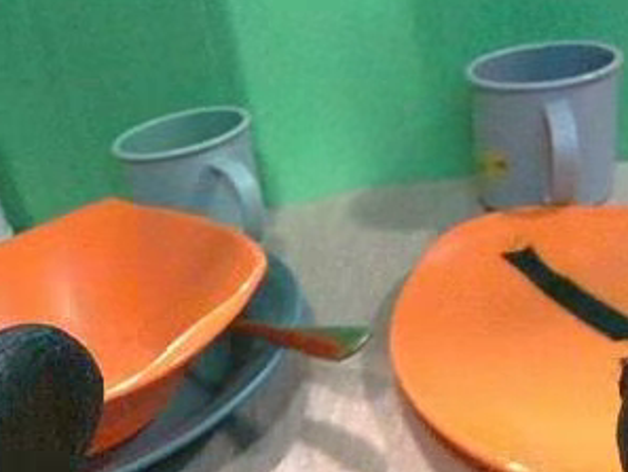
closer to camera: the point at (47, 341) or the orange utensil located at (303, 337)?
The point at (47, 341) is nearer.
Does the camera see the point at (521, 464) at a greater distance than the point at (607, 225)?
no
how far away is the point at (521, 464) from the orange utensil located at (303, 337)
It comes to 9.8 centimetres.
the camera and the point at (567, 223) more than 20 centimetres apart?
yes
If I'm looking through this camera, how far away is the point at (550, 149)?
45.8 centimetres from the camera.
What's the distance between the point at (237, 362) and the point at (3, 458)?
About 29.2 centimetres, straight-line.
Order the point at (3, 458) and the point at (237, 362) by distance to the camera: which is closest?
That would be the point at (3, 458).
